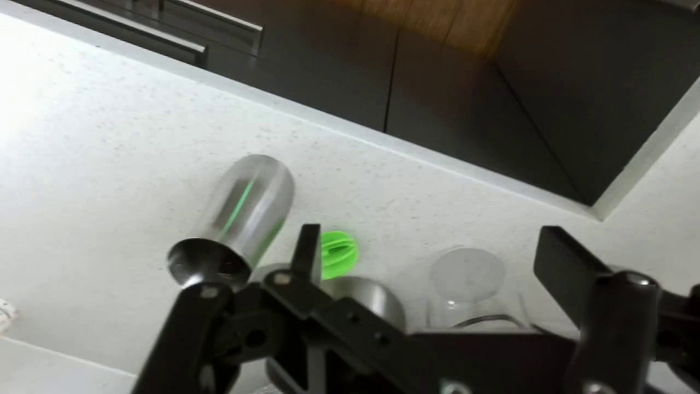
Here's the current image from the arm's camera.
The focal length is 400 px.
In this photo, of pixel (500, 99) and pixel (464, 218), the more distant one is pixel (500, 99).
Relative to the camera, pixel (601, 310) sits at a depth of 0.097 meters.
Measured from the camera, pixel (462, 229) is 0.492 meters away.
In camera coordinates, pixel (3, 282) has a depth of 0.674 meters.
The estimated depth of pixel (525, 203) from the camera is 0.462 meters.
